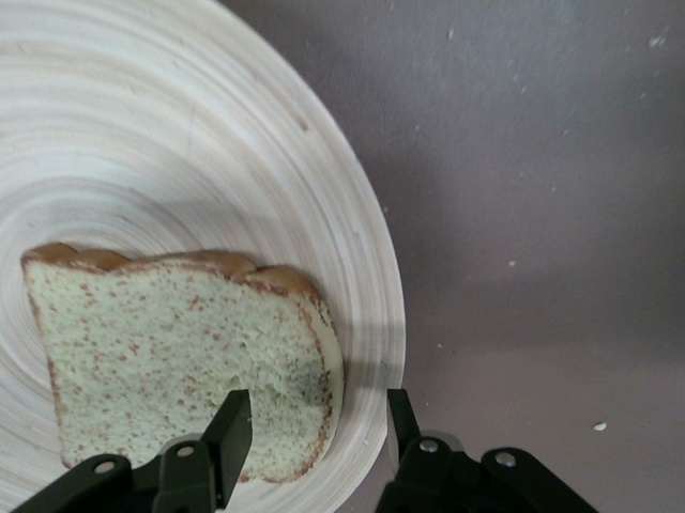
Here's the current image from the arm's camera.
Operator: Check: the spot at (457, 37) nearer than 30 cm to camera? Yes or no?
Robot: yes
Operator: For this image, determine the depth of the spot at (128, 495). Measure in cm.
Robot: ~10.3 cm
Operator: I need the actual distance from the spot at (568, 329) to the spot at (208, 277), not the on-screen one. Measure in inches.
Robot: ~7.1 in
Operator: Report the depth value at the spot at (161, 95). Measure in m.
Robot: ~0.167 m
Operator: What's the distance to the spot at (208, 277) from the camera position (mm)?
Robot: ~181 mm
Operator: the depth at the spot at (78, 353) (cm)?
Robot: ~20.2 cm
